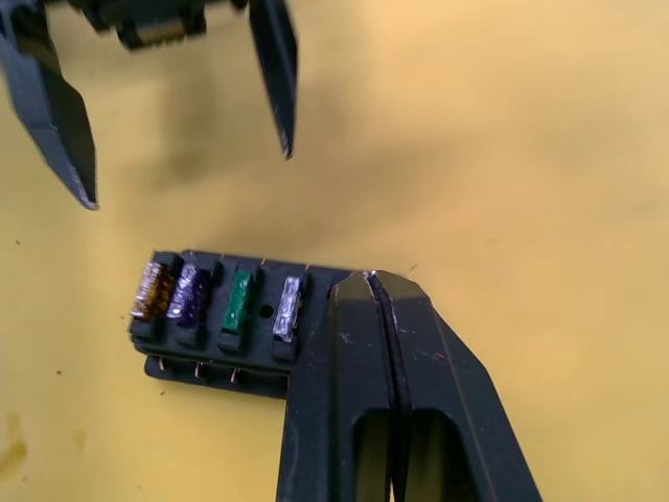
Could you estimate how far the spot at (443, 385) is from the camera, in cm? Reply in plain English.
The range from the camera to the spot at (443, 385) is 6.1 centimeters.
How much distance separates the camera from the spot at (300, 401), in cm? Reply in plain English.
The z-distance from the camera to the spot at (300, 401) is 6.0 centimeters.
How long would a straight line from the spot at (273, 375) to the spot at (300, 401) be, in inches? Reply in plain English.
distance from the spot at (273, 375) to the spot at (300, 401) is roughly 3.7 inches
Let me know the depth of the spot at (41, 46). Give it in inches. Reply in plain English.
From where the picture was taken, the spot at (41, 46) is about 5.9 inches away.
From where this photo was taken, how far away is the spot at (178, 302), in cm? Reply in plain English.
The spot at (178, 302) is at a depth of 13.9 centimeters.
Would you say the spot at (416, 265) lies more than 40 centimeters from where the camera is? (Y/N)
N
